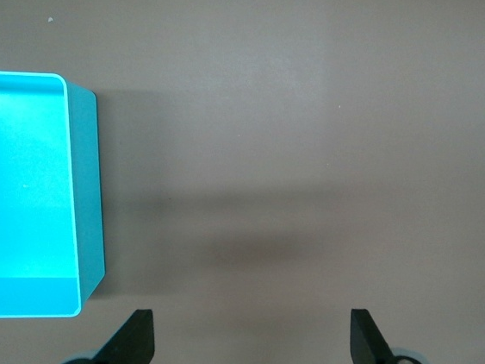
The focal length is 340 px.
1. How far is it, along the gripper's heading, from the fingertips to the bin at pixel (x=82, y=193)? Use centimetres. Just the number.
29.7
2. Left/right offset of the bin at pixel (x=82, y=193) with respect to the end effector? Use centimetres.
25.5 left
